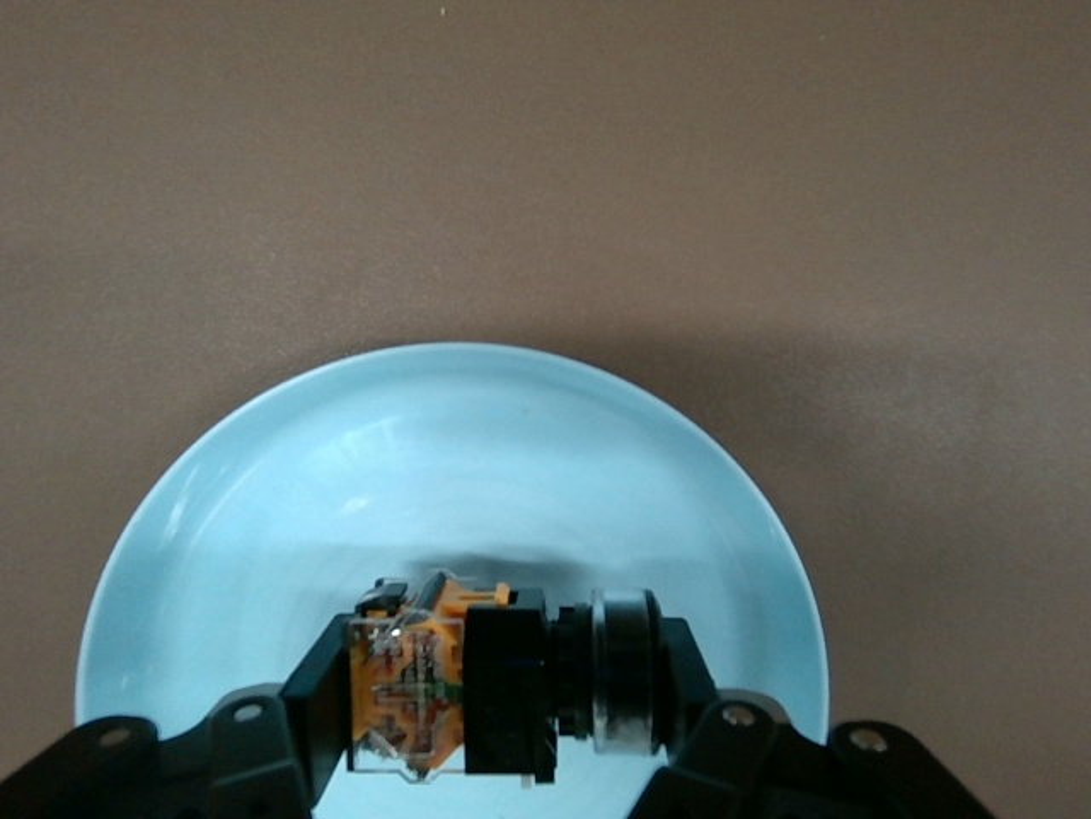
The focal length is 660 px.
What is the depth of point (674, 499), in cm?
16.7
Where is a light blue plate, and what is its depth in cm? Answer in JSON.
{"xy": [486, 461], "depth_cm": 16.7}
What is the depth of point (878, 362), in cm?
17.7
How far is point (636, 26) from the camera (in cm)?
16.7
